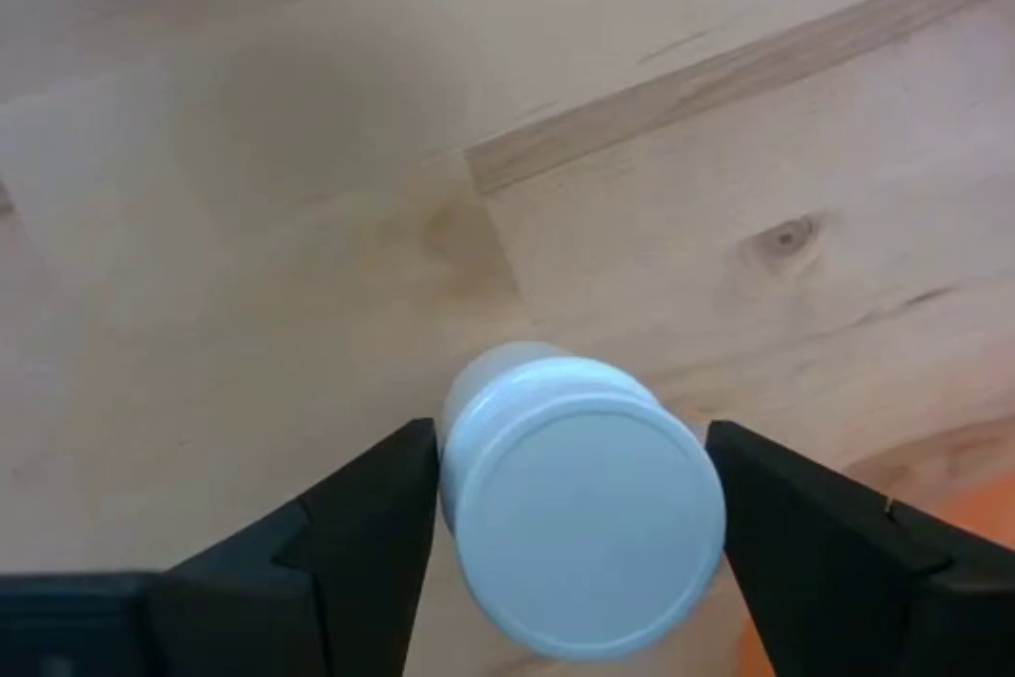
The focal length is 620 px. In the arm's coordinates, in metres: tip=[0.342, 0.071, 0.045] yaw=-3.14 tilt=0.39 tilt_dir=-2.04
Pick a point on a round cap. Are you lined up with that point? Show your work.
Round cap: at (474, 449)
Spot straight below the gripper: (575, 447)
Offset right in the picture ≈ -0.021 m
Offset up in the picture ≈ 0.005 m
Picture right, in the arm's axes = (cos(yaw), sin(yaw)) = (cos(-3.14), sin(-3.14)) = (-1.000, -0.002)
Picture up, in the arm's axes = (-sin(yaw), cos(yaw)) = (0.002, -1.000)
Move = offset right × picture right + offset up × picture up = -0.021 × (-1.000, -0.002) + 0.005 × (0.002, -1.000) = (0.021, -0.005) m
New position = tip + move = (0.342, 0.071) + (0.021, -0.005) = (0.363, 0.066) m
Length of the move = √(0.021² + (-0.005)²) = 0.022 m
Lined up (within 0.02 m)? 0.022 ≥ 0.02, so no
